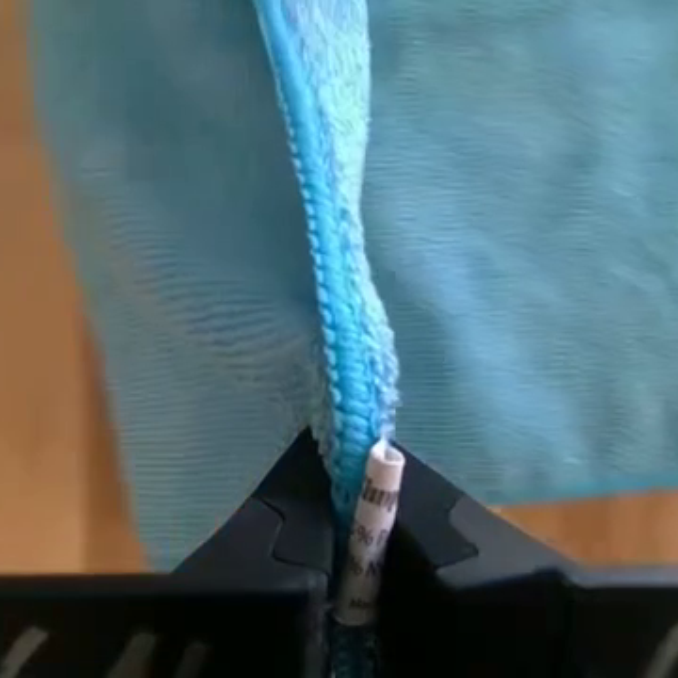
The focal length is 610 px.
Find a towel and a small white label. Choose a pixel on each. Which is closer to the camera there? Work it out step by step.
Towel: pixel (620, 166), depth ≈ 18.1 cm
Small white label: pixel (385, 460), depth ≈ 7.4 cm
Compare the depths: 7.4 < 18.1
Closer to the camera: small white label
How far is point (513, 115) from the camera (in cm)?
17.9
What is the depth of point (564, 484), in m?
0.189
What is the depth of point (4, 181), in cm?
18.2
